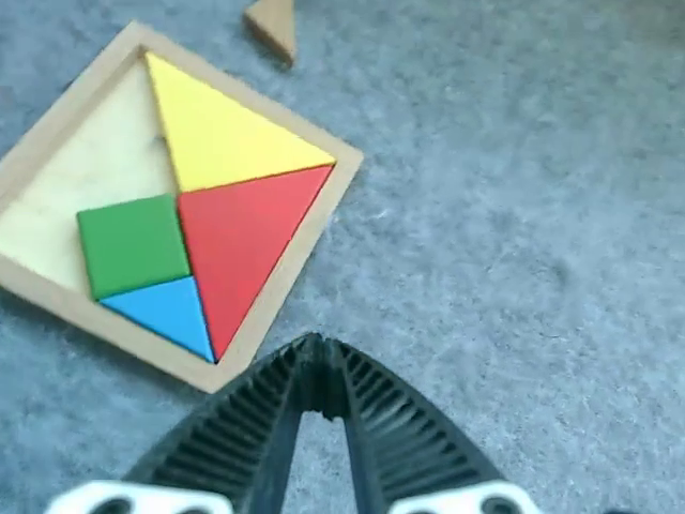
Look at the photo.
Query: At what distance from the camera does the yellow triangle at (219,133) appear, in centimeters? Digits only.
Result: 20.1
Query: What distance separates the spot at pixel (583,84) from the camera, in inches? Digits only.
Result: 10.7
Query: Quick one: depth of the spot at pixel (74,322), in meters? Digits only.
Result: 0.167
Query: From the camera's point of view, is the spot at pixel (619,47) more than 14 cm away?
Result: Yep
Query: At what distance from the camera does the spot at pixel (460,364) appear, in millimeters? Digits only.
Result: 205
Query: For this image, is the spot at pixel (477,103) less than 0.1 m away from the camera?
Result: Nope
